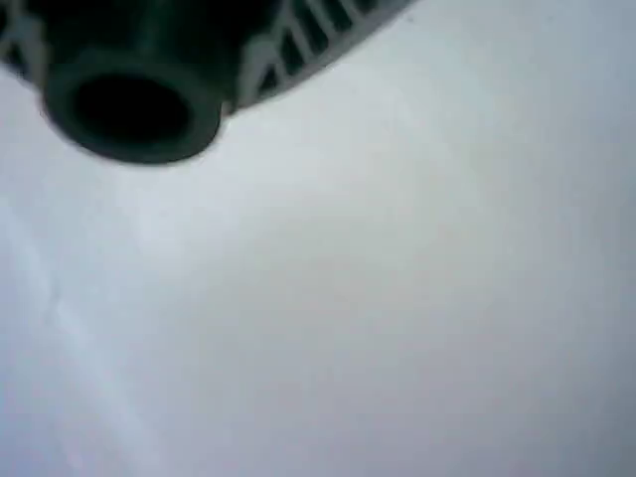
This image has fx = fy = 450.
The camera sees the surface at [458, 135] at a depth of 0.159 metres.
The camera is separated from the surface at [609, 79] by 0.147 metres.
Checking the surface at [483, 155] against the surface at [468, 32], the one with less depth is the surface at [468, 32].
